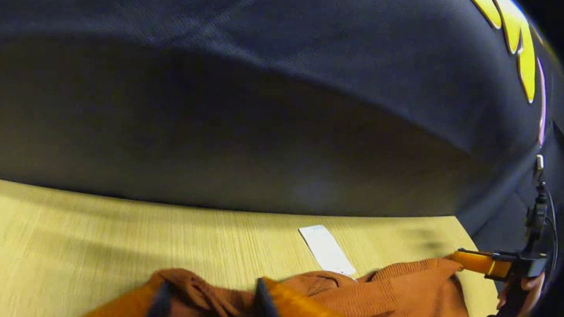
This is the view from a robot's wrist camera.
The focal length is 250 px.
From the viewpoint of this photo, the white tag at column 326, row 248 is 25.5cm away.
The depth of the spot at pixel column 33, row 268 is 9.2cm.
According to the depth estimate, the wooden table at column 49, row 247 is 11.5cm from the camera.
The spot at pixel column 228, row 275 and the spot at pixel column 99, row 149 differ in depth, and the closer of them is the spot at pixel column 99, row 149.
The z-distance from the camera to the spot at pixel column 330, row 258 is 24.7cm.
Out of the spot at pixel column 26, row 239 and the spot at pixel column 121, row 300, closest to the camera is the spot at pixel column 121, row 300.
